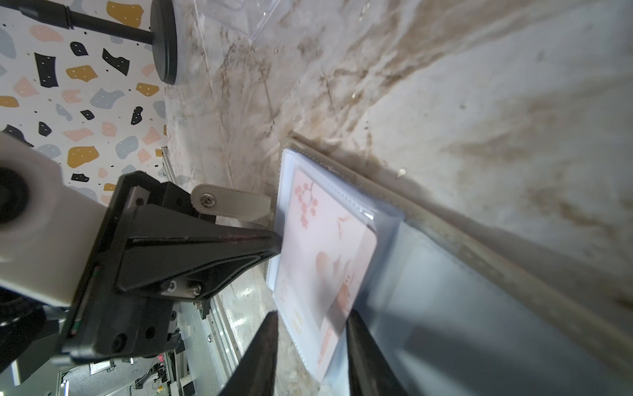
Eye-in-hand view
[request] how far is the hand from the white-pinkish card at (328, 246) at the finger tips
Use a full sentence.
[reply] The gap from the gripper tips to the white-pinkish card at (328, 246) is around 3.2 cm.
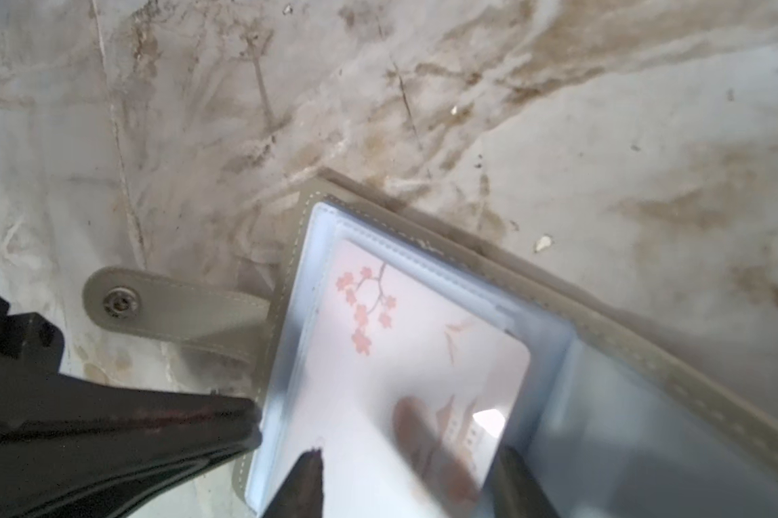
[request] how far is the hand from the white-pinkish card at (411, 376) at the finger tips
Use a full sentence.
[reply] The gap from the gripper tips to the white-pinkish card at (411, 376) is around 1.9 cm.
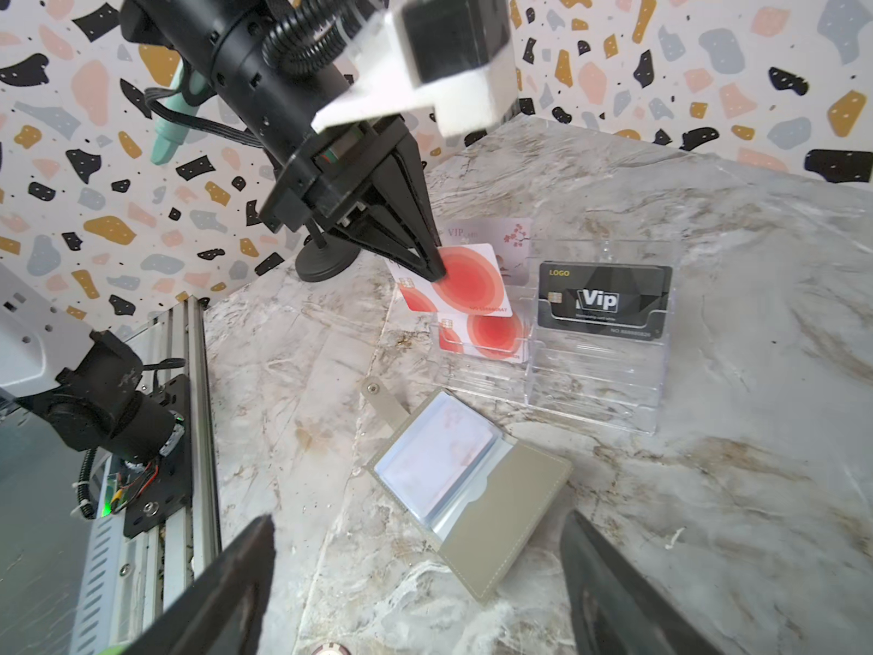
[request] how far is the hand from the black card at (602, 298) at the finger tips
Use a full sentence.
[reply] The gap from the gripper tips to the black card at (602, 298) is around 25.8 cm.
